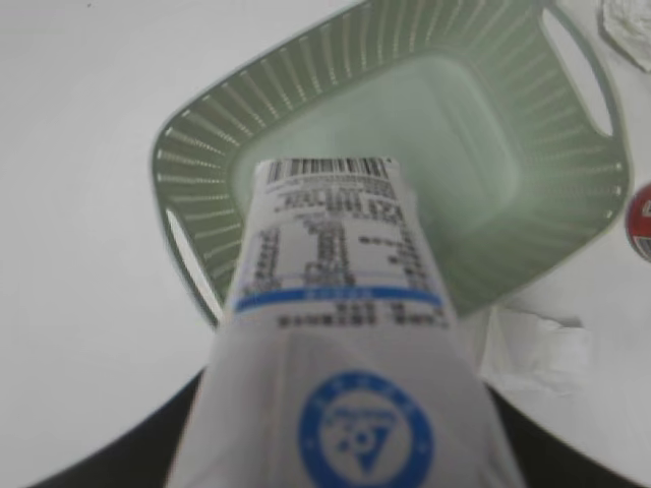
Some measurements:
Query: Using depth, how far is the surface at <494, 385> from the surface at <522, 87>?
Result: Roughly 18.4 centimeters.
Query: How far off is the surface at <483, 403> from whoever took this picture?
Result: 8.3 centimeters.
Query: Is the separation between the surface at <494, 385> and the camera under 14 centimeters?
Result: no
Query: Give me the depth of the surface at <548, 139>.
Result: Somewhere near 29.1 centimeters.
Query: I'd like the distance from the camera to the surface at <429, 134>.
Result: The camera is 31.9 centimeters from the surface at <429, 134>.
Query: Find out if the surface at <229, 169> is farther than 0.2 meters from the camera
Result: yes
